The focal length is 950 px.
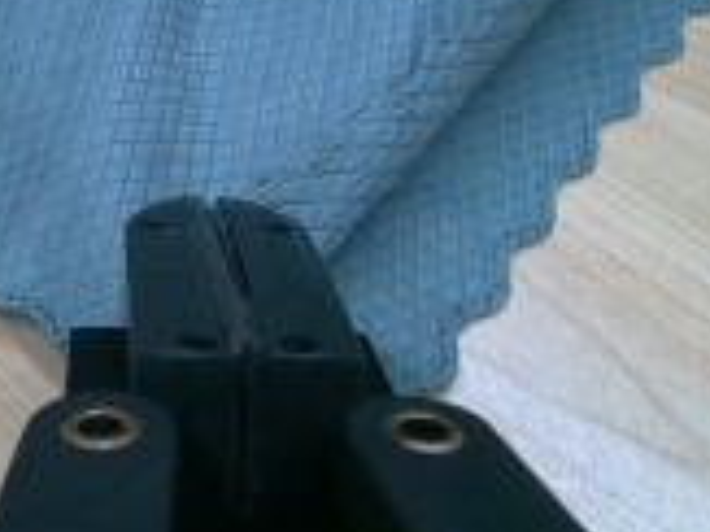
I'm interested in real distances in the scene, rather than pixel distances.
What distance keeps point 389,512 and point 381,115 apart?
0.230 ft

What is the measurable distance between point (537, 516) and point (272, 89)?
0.081 metres

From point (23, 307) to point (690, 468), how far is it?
0.264 feet

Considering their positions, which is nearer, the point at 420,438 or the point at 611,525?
the point at 420,438

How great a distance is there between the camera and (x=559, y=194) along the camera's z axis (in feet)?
0.461

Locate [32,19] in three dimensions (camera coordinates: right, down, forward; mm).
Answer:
(-50, -38, 139)

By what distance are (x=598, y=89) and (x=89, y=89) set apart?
75 millimetres

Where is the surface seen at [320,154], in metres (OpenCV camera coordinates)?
(-0.005, -0.014, 0.125)

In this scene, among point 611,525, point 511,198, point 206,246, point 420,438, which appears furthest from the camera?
point 511,198

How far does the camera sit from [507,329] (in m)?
0.128

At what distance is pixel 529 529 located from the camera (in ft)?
0.219

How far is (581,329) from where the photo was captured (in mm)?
130

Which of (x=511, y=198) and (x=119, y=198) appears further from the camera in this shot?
(x=511, y=198)

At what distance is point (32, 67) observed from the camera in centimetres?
13.3

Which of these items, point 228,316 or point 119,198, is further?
point 119,198

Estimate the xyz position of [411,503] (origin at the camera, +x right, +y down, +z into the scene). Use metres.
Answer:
(0.003, 0.016, 0.068)

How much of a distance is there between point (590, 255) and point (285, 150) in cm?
4.3

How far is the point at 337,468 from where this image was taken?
0.077m

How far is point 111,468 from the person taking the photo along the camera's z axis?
0.066m

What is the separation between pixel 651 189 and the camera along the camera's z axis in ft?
0.469

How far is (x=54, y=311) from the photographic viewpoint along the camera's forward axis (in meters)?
0.107

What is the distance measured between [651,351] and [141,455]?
0.262 feet

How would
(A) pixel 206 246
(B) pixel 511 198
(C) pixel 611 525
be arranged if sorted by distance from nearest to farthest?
1. (A) pixel 206 246
2. (C) pixel 611 525
3. (B) pixel 511 198
